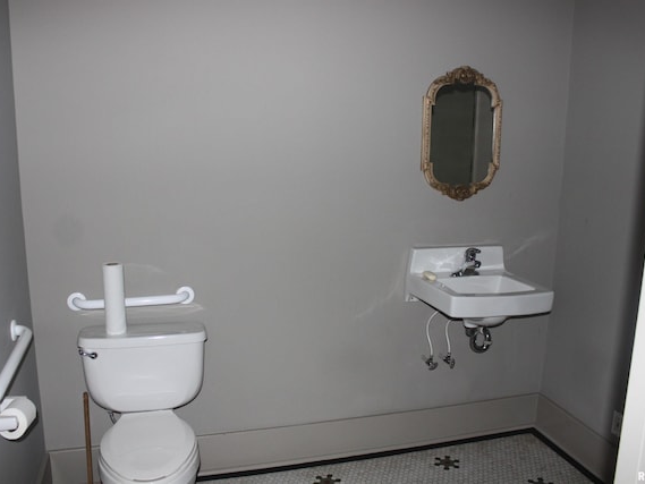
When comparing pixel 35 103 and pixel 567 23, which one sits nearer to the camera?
pixel 35 103

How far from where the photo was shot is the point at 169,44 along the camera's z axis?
79.9 inches

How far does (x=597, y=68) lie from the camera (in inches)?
92.3

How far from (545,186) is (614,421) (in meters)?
1.14

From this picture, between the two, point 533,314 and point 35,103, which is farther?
point 533,314

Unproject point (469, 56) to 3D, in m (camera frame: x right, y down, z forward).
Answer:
(0.68, -0.86, 2.37)

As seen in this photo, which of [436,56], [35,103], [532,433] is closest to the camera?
[35,103]

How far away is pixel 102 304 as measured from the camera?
6.85ft

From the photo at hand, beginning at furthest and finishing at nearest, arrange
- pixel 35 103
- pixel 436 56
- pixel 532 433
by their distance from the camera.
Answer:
pixel 532 433 > pixel 436 56 > pixel 35 103

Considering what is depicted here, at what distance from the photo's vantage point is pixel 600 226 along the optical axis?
236 centimetres

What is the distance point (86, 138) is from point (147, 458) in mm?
1237

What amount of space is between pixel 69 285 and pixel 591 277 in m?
2.35

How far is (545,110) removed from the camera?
252 centimetres

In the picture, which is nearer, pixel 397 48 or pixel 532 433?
pixel 397 48

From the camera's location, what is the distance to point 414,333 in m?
2.53

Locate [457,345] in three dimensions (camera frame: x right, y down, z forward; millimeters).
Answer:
(690, 528, 2611)

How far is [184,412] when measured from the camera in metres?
2.29

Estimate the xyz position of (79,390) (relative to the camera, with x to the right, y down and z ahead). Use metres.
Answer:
(-1.05, 0.64, 2.17)

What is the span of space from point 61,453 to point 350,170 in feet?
5.87

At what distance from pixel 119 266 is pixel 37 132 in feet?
2.02

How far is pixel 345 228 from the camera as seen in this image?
2.33 metres

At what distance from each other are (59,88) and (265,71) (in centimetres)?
82

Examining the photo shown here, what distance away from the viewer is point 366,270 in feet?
7.86
